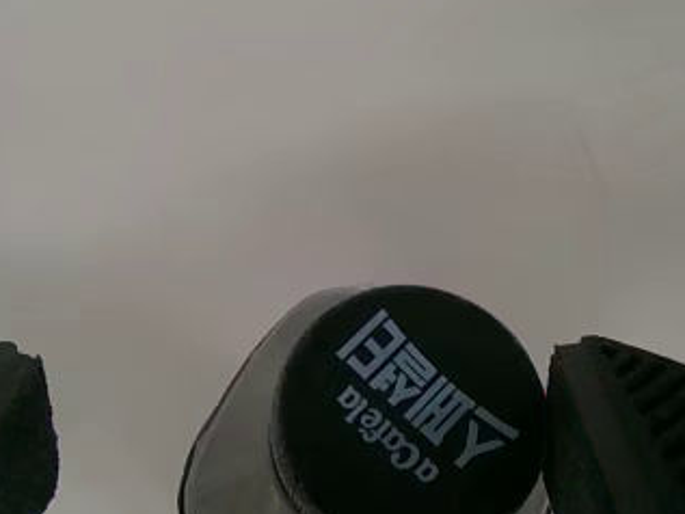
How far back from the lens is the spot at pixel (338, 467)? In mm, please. 107
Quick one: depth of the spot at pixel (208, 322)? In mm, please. 291
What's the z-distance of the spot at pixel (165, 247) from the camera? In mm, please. 301
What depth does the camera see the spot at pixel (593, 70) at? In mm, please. 345
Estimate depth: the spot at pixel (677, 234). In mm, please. 318
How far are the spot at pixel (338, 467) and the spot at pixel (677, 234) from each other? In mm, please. 249
